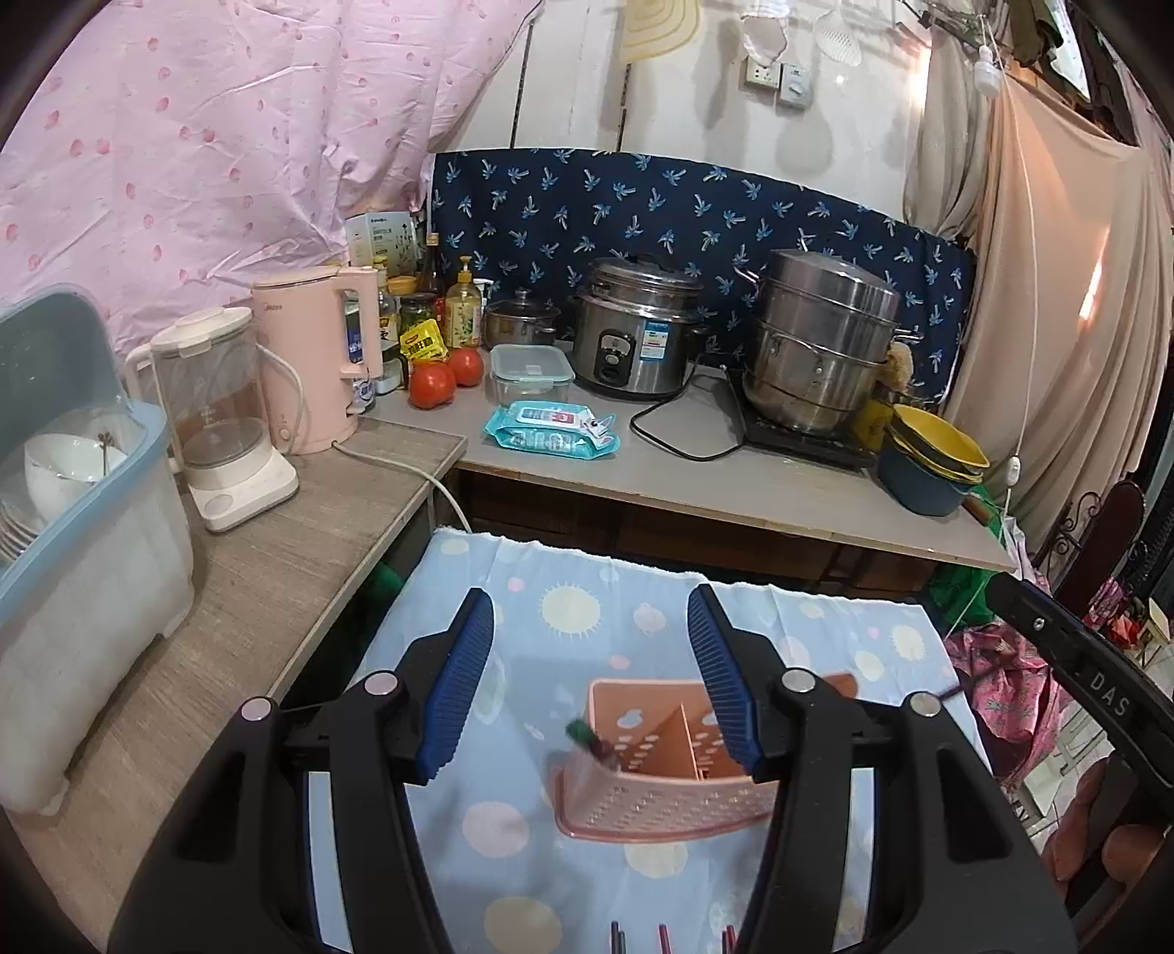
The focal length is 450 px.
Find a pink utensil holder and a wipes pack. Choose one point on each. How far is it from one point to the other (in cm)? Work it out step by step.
Pink utensil holder: at (679, 787), depth ≈ 18.4 cm
Wipes pack: at (527, 425), depth ≈ 66.3 cm
Difference in the image plane ≈ 26.7 cm
Depth difference = 66.3 - 18.4 = 47.9 cm
Straight-line distance = sqrt(difference in the image plane^2 + depth difference^2) = sqrt(26.7^2 + 47.9^2) = 54.8 cm
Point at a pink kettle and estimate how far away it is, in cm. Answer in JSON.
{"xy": [295, 306], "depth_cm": 44.1}
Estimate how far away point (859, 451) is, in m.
0.759
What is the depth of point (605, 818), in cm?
22.8
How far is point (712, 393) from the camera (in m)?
1.004
